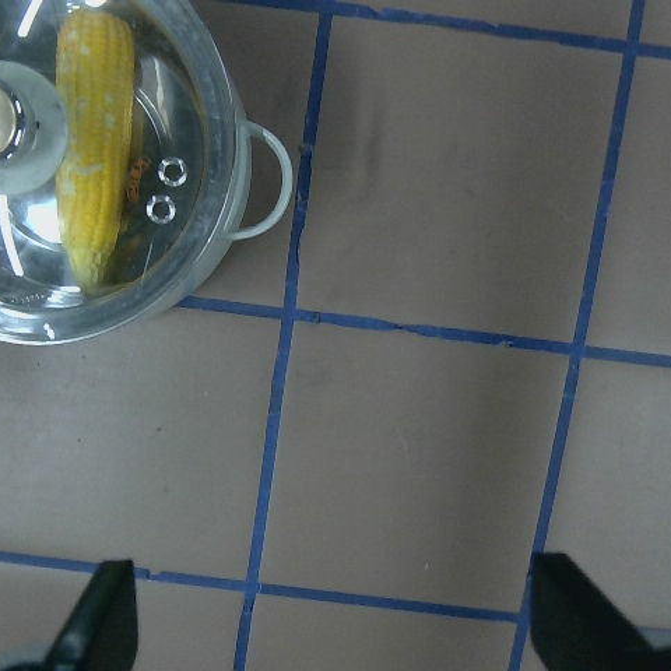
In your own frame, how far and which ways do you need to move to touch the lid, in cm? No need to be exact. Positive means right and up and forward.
-14, +13, +20
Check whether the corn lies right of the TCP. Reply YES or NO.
NO.
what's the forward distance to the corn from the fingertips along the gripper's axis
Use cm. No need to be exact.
27
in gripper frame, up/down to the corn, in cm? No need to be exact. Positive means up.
+21
